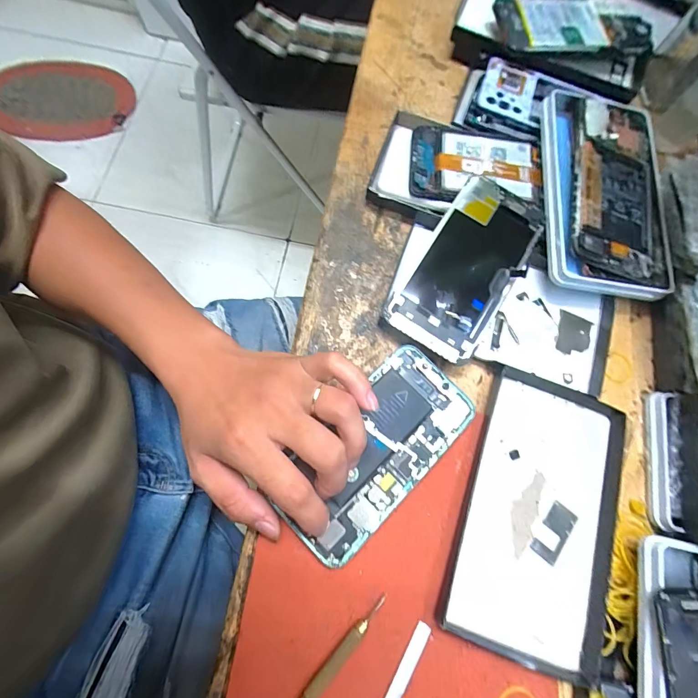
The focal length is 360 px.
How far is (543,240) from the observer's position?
295 millimetres

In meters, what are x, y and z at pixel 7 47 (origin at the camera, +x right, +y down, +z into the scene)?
(-0.912, -0.808, 0.963)

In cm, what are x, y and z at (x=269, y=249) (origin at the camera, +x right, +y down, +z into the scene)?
(-23.5, -29.4, 106.6)

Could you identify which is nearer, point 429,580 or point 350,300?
point 429,580

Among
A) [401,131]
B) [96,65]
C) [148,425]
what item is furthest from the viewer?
[96,65]

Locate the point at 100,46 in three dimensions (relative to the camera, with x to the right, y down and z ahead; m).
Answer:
(-0.681, -0.830, 0.987)

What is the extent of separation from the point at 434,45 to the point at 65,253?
1.249 ft

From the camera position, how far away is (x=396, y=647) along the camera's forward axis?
0.742 ft

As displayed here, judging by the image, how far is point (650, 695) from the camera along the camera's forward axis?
0.210 meters

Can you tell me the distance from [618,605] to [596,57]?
0.449m

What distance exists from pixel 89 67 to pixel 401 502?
1.397 meters

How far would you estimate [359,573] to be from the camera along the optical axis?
9.31 inches

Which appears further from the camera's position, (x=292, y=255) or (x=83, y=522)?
(x=292, y=255)

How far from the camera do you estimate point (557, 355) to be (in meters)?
0.289

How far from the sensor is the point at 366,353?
28.2cm

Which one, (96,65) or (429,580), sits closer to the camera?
(429,580)

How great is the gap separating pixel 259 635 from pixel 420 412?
6.91 inches

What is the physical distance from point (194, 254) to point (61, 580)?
0.936 meters

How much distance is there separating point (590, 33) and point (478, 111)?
0.122 metres

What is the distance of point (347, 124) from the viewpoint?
332 mm

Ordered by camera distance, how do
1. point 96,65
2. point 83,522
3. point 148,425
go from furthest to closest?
point 96,65, point 148,425, point 83,522

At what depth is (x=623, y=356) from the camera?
29.3 centimetres

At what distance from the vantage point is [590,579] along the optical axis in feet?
0.789
